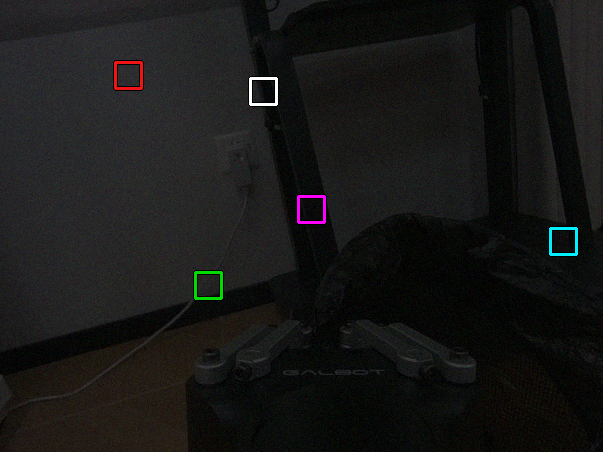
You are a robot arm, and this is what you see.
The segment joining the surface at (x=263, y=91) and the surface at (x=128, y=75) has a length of 30.2 centimeters.
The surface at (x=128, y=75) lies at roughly 77.5 centimeters from the camera.
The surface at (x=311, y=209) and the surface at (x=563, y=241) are 55.8 centimeters apart.
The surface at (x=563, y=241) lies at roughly 77.1 centimeters from the camera.
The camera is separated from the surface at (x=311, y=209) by 61.6 centimeters.
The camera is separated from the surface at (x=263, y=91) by 71.5 centimeters.
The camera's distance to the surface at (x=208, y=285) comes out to 92.2 centimeters.
